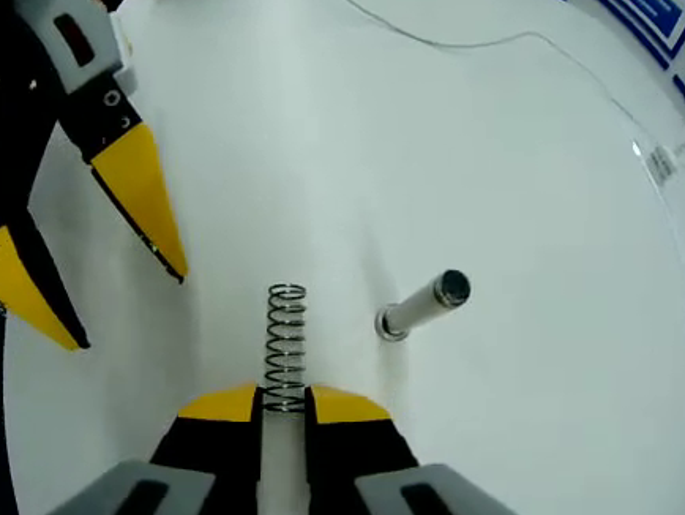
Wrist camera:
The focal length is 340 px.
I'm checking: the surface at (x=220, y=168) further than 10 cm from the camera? yes
